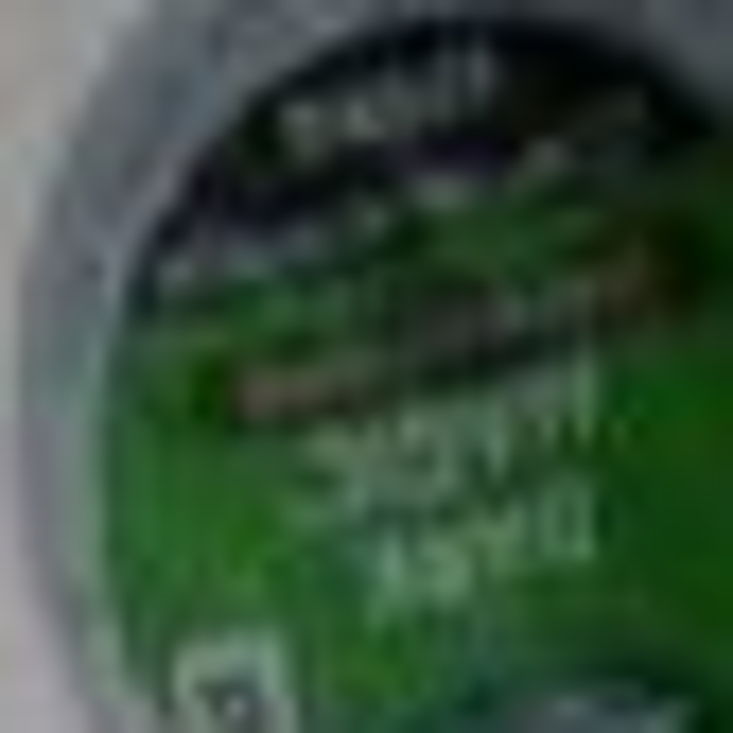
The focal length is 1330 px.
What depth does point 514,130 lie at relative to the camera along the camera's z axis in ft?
0.318

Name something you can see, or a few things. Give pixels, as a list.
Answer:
- kcup [549, 410]

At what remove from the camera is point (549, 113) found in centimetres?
9.6

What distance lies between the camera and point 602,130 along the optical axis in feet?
0.315

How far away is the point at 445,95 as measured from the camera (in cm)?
9.7

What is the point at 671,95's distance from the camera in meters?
0.095

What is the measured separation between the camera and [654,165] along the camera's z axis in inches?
3.78
